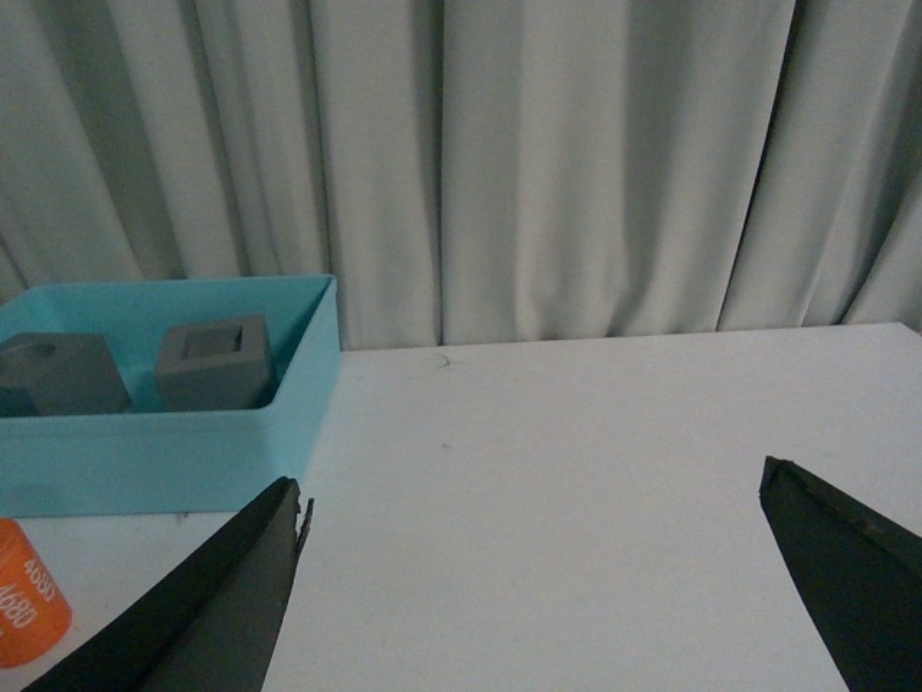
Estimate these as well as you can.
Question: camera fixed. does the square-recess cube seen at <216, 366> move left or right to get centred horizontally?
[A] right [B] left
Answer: [A]

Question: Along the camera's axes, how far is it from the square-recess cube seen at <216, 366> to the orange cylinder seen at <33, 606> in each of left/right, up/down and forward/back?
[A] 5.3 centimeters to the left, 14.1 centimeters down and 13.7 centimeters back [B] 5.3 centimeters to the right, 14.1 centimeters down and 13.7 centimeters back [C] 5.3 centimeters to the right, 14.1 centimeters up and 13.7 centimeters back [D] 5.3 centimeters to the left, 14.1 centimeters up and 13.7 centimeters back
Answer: [A]

